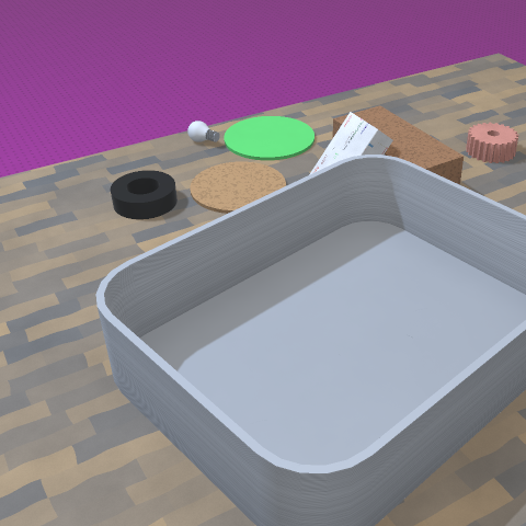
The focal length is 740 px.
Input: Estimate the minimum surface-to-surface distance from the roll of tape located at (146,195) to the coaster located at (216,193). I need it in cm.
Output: 1.4 cm.
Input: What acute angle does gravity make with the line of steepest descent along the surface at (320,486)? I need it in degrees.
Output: 0°.
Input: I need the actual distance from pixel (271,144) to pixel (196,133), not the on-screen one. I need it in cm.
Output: 8.5 cm.
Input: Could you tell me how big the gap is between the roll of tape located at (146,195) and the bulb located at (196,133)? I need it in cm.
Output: 9.5 cm.
